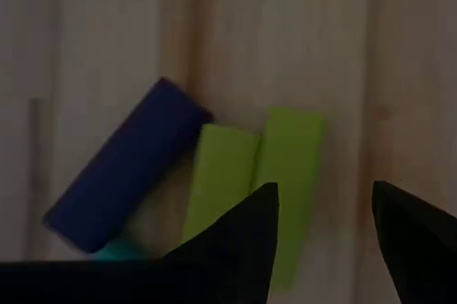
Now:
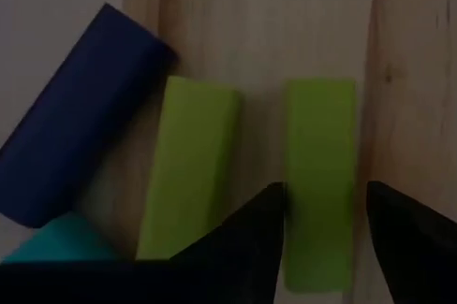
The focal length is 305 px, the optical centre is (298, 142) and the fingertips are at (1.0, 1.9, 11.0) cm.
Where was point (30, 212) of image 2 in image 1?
[89, 240]
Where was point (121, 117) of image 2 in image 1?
[163, 162]
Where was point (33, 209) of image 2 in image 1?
[91, 237]
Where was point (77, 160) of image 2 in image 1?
[127, 198]
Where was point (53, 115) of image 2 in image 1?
[111, 165]
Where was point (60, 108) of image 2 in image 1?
[117, 160]
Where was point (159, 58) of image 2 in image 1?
[199, 120]
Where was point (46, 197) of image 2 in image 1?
[102, 228]
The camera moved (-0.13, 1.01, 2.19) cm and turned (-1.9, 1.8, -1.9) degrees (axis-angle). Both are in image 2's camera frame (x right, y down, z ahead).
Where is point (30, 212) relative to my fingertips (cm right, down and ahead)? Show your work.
Same point in image 1: (89, 240)
Lens distortion: small
Without the rotation = (89, 240) rotated by (1.9, -1.8, 1.9) degrees = (74, 224)
Shift in x = 74 - 30 = 44 px
Pixels from centre = 74 - 298 = -224 px
Depth = (focal length * move right - pixels from centre * move ahead) / shift = (305 * (-0.13) - (-224) * 2.19) / 44 = (-39.65 - (-490.56)) / 44 = 450.91 / 44 = 10.2 cm
Right of the camera = (x - centre x) * depth / focal length = (30 - 298) * 10.2 / 305 = -9.0 cm
Down from the camera = (y - centre y) * depth / focal length = (212 - 142) * 10.2 / 305 = 2.3 cm
Offset = (right, down, depth) - fingertips = (-9.0, 2.3, 10.2) - (1.0, 1.9, 11.0) = (-10.0, 0.4, -0.8) cm
If I closed now, would that point be between the fingertips? no
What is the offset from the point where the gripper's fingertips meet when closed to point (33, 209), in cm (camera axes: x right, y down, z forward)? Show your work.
Same point in image 1: (91, 237)
Lens distortion: small
Without the rotation = (91, 237) rotated by (1.9, -1.8, 1.9) degrees = (76, 221)
Shift in x = 76 - 33 = 43 px
Pixels from centre = 76 - 298 = -222 px
Depth = (focal length * move right - pixels from centre * move ahead) / shift = (305 * (-0.13) - (-222) * 2.19) / 43 = (-39.65 - (-486.18)) / 43 = 446.53 / 43 = 10.4 cm
Right of the camera: about -9.2 cm
Down from the camera: about 2.3 cm
Offset = (right, down, depth) - fingertips = (-9.2, 2.3, 10.4) - (1.0, 1.9, 11.0) = (-10.2, 0.4, -0.6) cm
If I closed now, would that point be between the fingertips? no
